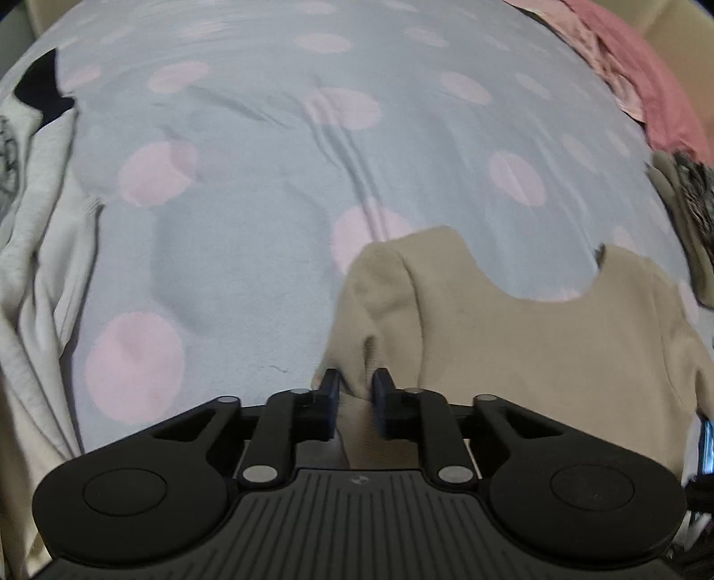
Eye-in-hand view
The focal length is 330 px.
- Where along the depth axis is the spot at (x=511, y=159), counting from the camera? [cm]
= 27.8
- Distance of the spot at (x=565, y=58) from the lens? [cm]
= 50.1
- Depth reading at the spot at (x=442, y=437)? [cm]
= 7.5
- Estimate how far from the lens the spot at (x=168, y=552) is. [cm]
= 3.5
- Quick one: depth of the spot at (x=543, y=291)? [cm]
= 22.8
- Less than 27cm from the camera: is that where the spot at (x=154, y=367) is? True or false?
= True.
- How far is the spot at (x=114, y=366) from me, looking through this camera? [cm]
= 15.1
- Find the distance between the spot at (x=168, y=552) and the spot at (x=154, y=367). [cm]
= 14.8
